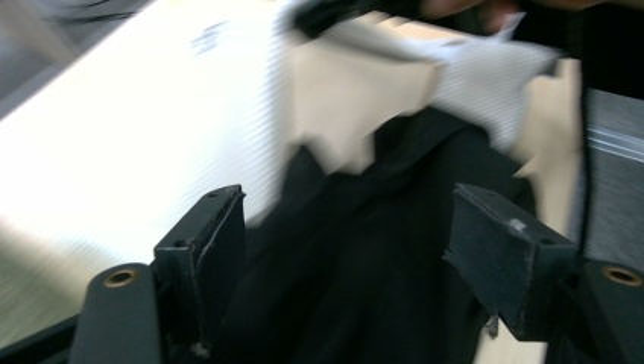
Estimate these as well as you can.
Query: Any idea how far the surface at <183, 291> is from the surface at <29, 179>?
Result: roughly 14.6 inches
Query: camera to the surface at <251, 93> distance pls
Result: roughly 8.3 inches
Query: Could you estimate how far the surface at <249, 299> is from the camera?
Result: roughly 9.8 inches
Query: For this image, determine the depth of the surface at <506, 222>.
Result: roughly 3.0 inches
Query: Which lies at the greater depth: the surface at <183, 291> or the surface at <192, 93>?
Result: the surface at <192, 93>
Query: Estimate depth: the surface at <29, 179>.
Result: roughly 13.0 inches
